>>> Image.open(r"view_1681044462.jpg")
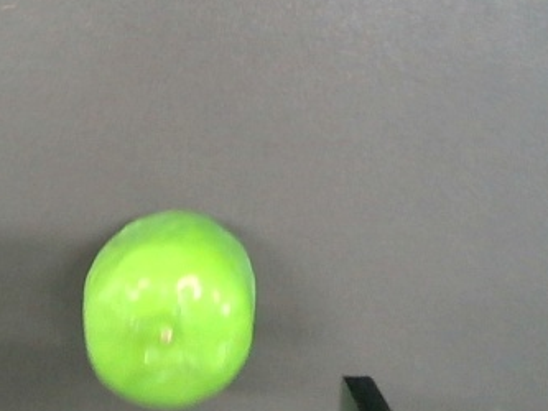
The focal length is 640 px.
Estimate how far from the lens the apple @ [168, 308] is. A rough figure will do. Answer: Close to 228 millimeters.
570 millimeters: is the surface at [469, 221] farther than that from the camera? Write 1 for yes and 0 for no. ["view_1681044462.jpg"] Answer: 0
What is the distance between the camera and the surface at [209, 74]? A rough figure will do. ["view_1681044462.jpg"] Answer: Around 289 millimeters.
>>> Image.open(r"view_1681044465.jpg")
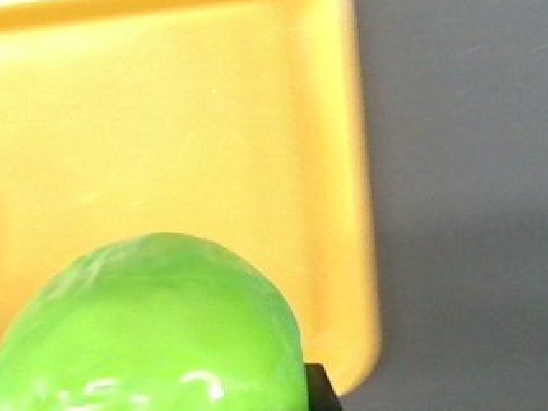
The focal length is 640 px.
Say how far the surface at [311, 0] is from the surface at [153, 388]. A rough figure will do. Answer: That's roughly 288 millimeters.
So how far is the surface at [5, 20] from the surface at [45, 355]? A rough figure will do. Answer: Roughly 288 millimeters.
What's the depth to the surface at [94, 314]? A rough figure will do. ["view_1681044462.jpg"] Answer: Somewhere near 237 millimeters.
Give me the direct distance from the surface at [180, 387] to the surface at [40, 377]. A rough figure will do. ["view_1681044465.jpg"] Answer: Looks like 28 millimeters.
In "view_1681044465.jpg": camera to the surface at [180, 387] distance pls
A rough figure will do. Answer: The surface at [180, 387] sits about 122 millimeters away.
